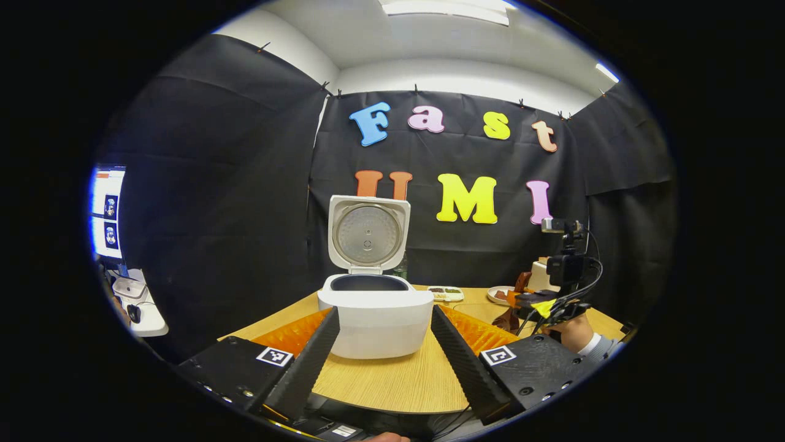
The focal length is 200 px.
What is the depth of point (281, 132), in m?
0.85
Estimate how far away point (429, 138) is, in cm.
110.0
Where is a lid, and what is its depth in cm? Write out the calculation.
Pixel: (369, 218)
Edge pixels: (328, 233), (406, 237)
Span in pixels = sqrt((406 - 328)^2 + (237 - 233)^2) = 78 px
Real span: about 22.0 cm
Distance = focal length * real span / span in pixels = 200 * 22.0 / 78 = 56.4 cm
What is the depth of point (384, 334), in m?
0.30
